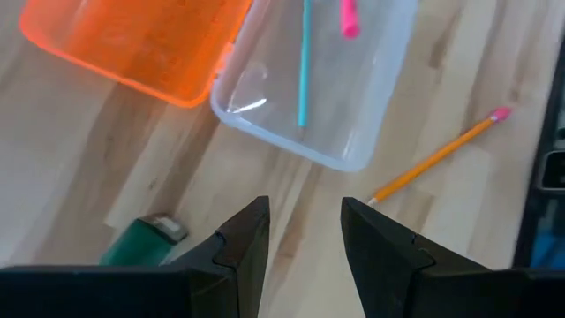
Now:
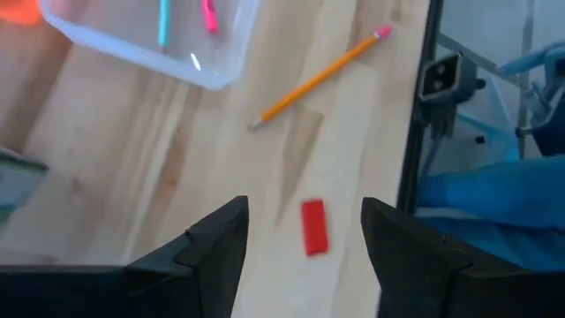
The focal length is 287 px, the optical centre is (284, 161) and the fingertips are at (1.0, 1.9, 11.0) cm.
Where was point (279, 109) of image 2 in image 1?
[393, 191]
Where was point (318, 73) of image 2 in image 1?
[431, 155]
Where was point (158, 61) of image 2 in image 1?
[293, 146]
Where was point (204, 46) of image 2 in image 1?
[333, 135]
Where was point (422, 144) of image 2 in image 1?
[536, 237]
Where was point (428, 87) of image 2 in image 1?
[551, 179]
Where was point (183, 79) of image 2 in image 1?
[308, 159]
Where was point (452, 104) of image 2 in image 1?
out of view
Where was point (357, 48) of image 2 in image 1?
[472, 131]
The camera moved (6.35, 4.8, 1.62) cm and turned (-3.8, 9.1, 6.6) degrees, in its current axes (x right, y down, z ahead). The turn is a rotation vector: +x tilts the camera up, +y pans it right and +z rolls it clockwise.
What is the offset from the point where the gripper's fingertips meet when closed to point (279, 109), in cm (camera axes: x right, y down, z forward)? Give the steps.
In image 1: (393, 191)
Lens distortion: small
Without the rotation = (393, 191) rotated by (3.8, -9.1, -6.6) degrees = (345, 161)
Parallax in x = 345 - 279 = 66 px
Pixels from centre = 345 - 284 = 61 px
Depth = (focal length * move right - pixels from centre * move ahead) / parallax = (287 * 6.35 - 61 * 1.62) / 66 = (1822.45 - 98.82) / 66 = 1723.63 / 66 = 26.1 cm
Right of the camera = (x - centre x) * depth / focal length = (279 - 284) * 26.1 / 287 = -0.5 cm
Down from the camera = (y - centre y) * depth / focal length = (109 - 161) * 26.1 / 287 = -4.7 cm
From the fingertips = (right, down, depth) - fingertips = (-0.5, -4.7, 26.1) - (1.0, 1.9, 11.0) = (-1.5, -6.6, 15.1) cm
Between the fingers? no
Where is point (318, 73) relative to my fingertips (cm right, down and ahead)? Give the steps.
In image 1: (431, 155)
Lens distortion: small
Without the rotation = (431, 155) rotated by (3.8, -9.1, -6.6) degrees = (375, 124)
Parallax in x = 375 - 318 = 57 px
Pixels from centre = 375 - 284 = 91 px
Depth = (focal length * move right - pixels from centre * move ahead) / parallax = (287 * 6.35 - 91 * 1.62) / 57 = (1822.45 - 147.42) / 57 = 1675.03 / 57 = 29.4 cm
Right of the camera = (x - centre x) * depth / focal length = (318 - 284) * 29.4 / 287 = 3.5 cm
Down from the camera = (y - centre y) * depth / focal length = (73 - 161) * 29.4 / 287 = -9.0 cm
From the fingertips = (right, down, depth) - fingertips = (3.5, -9.0, 29.4) - (1.0, 1.9, 11.0) = (2.5, -10.9, 18.4) cm
Between the fingers? no
